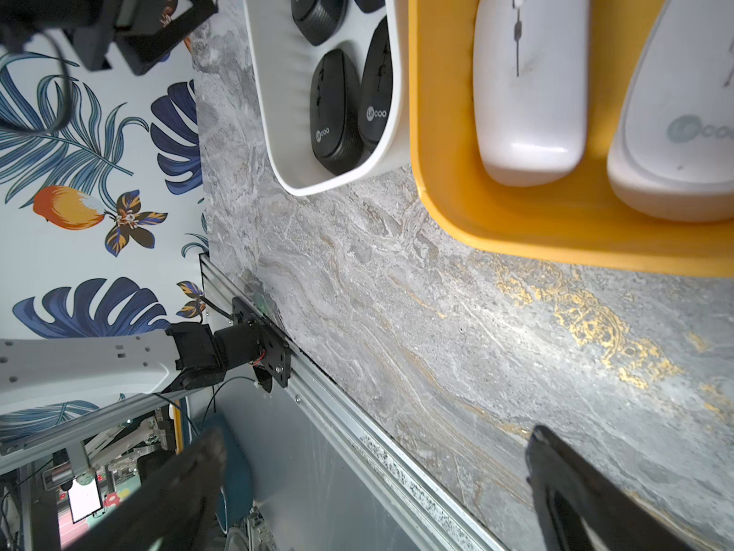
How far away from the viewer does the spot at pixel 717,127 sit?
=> The spot at pixel 717,127 sits about 0.101m away.
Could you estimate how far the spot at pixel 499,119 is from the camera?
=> The spot at pixel 499,119 sits about 0.156m away.
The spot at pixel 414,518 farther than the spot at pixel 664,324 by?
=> Roughly 0.175m farther from the camera.
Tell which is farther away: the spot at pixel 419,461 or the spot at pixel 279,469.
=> The spot at pixel 279,469 is deeper.
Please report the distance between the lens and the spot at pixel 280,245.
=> Estimated at 0.427m.
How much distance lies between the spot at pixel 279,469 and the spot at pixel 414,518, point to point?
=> It's about 0.355m.
